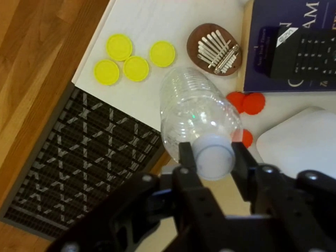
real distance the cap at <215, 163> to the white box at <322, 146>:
181 millimeters.
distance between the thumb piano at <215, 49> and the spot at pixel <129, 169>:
949 millimeters.
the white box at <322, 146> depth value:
277 millimeters.
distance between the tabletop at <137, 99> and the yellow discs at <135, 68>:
41 millimeters.
